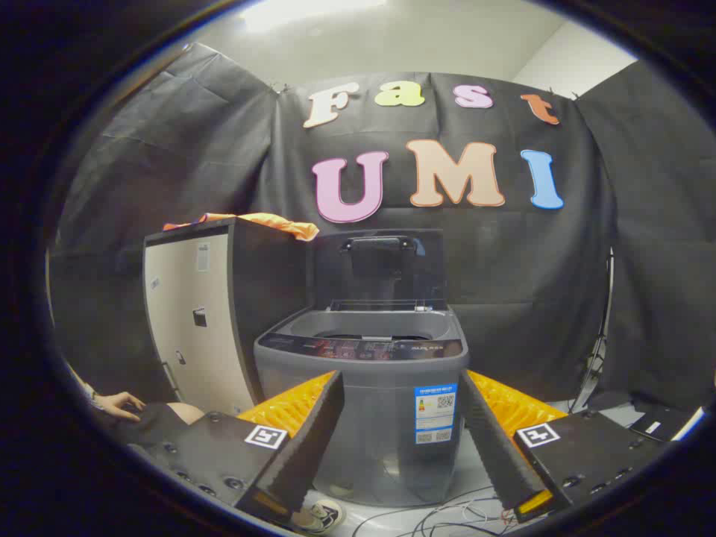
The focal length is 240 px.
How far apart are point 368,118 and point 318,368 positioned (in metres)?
1.007

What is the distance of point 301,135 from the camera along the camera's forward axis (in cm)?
90.9

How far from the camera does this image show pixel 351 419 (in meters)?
0.306

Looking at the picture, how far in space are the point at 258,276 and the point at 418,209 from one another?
564 millimetres

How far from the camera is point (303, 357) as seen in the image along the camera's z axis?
341 millimetres

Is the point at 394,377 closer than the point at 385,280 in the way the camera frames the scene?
Yes

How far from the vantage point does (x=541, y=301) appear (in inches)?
26.11

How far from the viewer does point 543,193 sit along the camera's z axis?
657 millimetres

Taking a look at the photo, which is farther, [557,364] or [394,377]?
[557,364]

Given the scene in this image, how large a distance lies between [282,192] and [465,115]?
0.813 meters

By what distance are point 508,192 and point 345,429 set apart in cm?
89.6

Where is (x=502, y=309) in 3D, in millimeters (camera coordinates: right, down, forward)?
(478, 156, 705)

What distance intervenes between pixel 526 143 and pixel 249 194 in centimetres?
113.5

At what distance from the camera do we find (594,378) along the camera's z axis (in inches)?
24.98

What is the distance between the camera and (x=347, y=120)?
855mm

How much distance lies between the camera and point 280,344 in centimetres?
39.2

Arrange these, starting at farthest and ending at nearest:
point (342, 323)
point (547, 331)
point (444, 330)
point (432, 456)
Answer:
point (547, 331)
point (342, 323)
point (444, 330)
point (432, 456)

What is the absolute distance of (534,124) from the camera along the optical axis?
0.641m

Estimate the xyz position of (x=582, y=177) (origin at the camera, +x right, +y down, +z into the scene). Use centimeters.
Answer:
(85.6, -44.8, 59.2)

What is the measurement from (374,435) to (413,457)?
0.321 ft

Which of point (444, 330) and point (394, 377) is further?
point (444, 330)

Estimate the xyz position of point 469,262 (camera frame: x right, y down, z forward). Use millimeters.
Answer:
(361, -26, 739)

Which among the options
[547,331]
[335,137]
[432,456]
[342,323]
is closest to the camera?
[432,456]
